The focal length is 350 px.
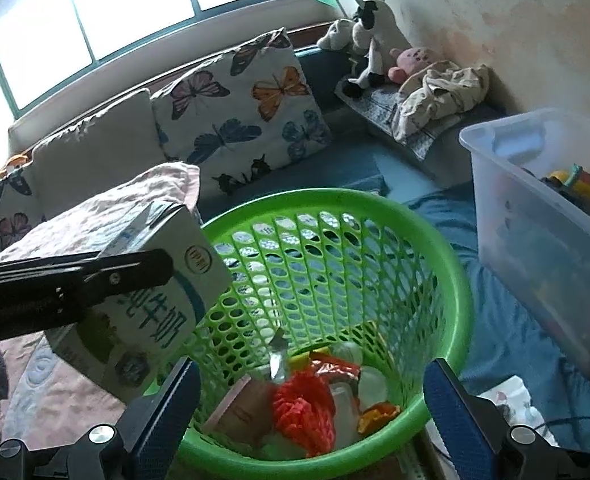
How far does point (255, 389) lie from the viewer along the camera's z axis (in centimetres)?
26.3

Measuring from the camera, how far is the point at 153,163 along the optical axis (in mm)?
1164

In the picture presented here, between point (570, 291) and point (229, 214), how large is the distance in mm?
450

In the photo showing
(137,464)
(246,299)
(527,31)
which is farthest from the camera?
(527,31)

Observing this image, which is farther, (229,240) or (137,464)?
(229,240)

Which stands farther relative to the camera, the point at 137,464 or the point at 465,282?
the point at 465,282

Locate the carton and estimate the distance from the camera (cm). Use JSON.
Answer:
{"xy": [150, 302], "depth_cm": 17.2}

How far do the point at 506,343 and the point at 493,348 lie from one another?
2.3 centimetres

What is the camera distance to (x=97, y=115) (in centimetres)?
109.9

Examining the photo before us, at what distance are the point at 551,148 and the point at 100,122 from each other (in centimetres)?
135.3

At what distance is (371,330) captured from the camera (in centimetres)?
41.9

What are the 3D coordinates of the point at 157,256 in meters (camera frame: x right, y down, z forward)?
(-0.068, 0.007, 0.165)

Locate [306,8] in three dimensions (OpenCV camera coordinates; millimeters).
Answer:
(48, -1323, 1688)

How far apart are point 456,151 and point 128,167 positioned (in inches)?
41.44

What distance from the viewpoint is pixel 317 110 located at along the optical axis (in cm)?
122.3

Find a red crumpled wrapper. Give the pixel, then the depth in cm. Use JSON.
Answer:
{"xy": [304, 410], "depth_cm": 21.3}

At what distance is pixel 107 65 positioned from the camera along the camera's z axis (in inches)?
63.58

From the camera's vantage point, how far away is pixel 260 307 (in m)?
0.402

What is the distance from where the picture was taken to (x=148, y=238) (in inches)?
6.70
